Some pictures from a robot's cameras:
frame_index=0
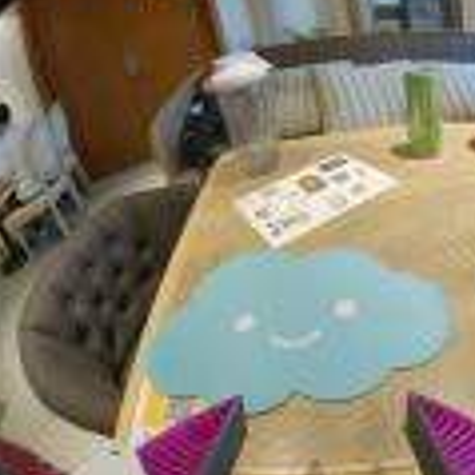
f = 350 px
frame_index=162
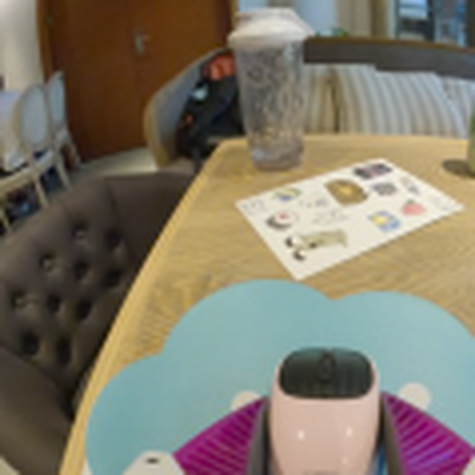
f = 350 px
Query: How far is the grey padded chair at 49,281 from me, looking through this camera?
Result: 0.576 meters
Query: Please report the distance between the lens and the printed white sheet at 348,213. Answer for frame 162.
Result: 0.355 meters
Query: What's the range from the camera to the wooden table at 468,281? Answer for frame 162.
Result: 0.245 meters
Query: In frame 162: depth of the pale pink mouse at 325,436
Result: 0.116 meters
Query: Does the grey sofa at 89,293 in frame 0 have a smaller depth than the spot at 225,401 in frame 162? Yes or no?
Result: no
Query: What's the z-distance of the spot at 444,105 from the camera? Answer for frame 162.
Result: 1.013 meters
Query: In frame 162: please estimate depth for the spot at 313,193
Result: 0.399 meters
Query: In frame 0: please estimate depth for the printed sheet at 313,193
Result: 0.517 meters
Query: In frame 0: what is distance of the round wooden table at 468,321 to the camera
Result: 0.267 meters
